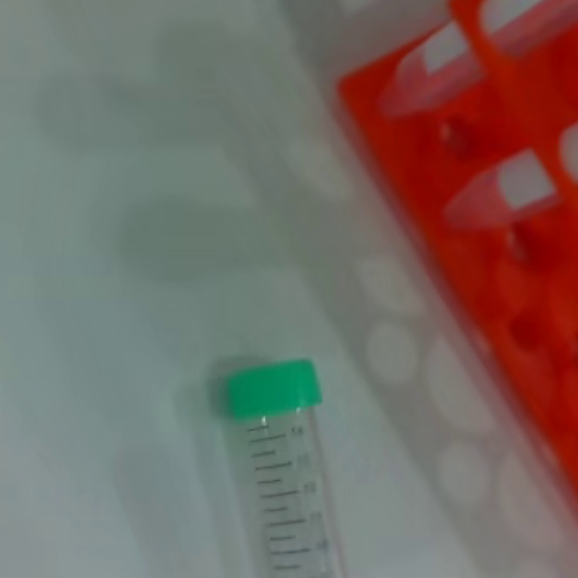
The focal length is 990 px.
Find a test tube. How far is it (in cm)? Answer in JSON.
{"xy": [274, 397], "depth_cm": 22.3}
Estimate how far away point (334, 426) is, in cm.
24.4
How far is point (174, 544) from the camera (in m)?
0.215
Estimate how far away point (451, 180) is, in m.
0.270
